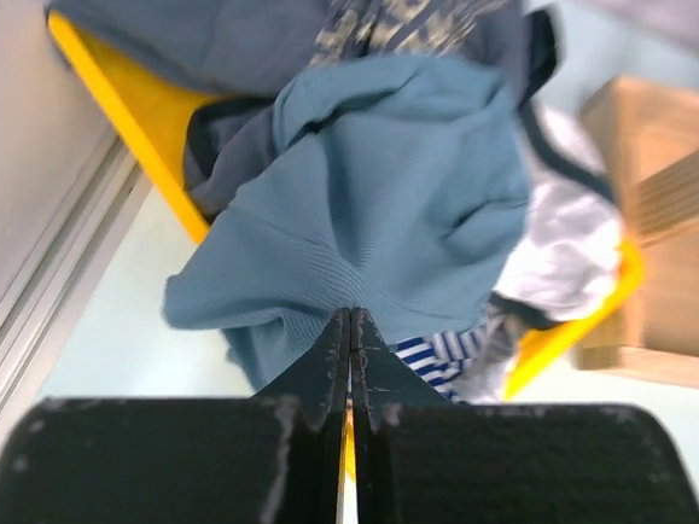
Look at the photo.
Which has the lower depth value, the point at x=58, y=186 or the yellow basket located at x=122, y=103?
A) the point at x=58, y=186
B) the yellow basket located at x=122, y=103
B) the yellow basket located at x=122, y=103
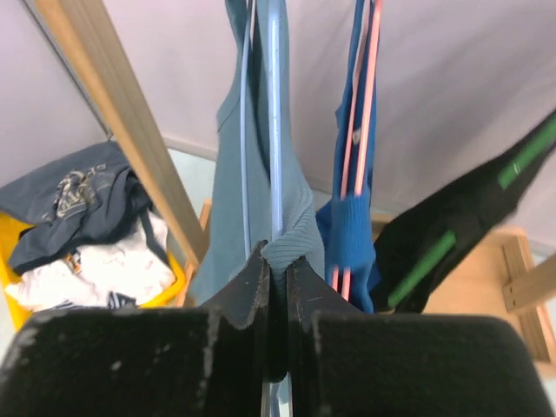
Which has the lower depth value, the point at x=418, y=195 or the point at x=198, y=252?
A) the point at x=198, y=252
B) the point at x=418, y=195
A) the point at x=198, y=252
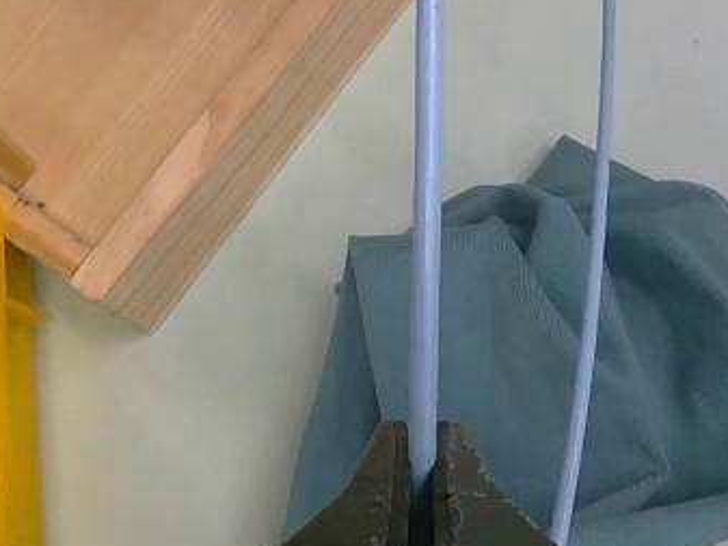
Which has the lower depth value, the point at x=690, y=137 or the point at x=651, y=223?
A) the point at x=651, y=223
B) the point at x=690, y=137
A) the point at x=651, y=223
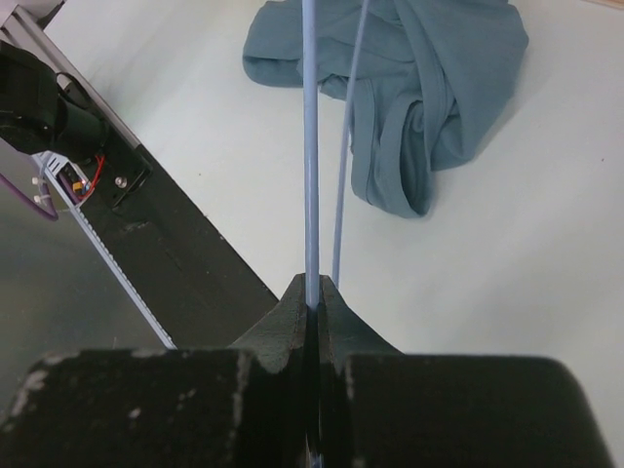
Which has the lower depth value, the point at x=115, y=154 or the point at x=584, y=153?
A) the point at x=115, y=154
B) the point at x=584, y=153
B) the point at x=584, y=153
